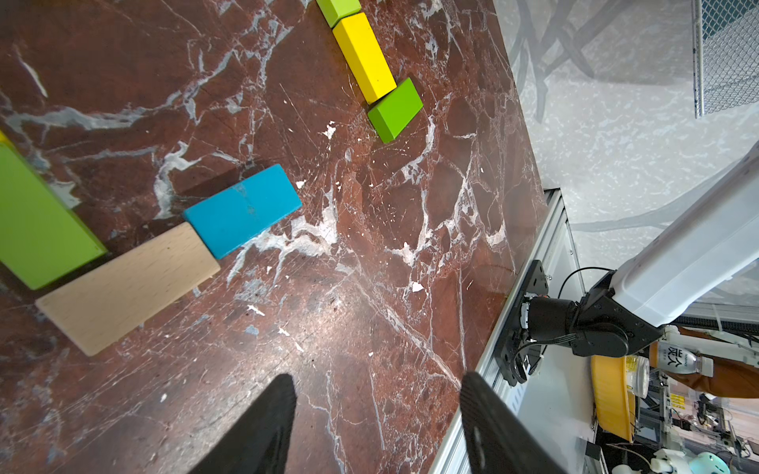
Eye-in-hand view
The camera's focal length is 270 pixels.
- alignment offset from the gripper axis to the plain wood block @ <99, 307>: 4.8 inches to the left, 0.4 inches up.
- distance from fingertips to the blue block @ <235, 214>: 4.6 inches.
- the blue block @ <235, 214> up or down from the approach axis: Up.
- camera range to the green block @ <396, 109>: 9.6 inches.
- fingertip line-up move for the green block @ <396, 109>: 0.7 inches to the right, 2.9 inches up.
